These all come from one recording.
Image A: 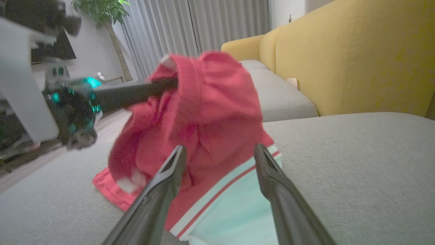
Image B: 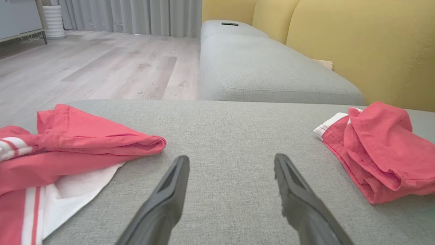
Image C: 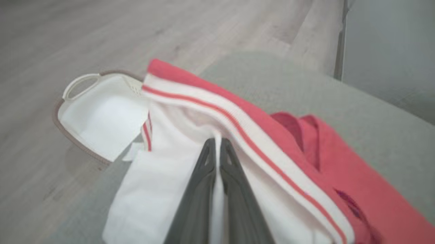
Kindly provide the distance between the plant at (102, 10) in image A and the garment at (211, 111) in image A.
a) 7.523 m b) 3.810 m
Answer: b
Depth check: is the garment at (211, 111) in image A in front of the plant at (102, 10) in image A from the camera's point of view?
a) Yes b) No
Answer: a
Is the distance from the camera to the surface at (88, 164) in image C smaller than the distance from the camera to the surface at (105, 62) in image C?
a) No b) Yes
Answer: b
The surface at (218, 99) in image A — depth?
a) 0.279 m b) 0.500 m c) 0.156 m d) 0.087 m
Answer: c
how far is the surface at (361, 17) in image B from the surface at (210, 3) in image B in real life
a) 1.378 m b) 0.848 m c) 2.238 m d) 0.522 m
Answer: c
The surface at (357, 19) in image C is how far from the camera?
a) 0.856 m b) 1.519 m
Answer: a
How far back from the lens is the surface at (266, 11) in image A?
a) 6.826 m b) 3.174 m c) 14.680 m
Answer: b
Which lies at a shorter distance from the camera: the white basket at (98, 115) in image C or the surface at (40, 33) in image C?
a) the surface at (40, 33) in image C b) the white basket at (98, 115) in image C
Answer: b
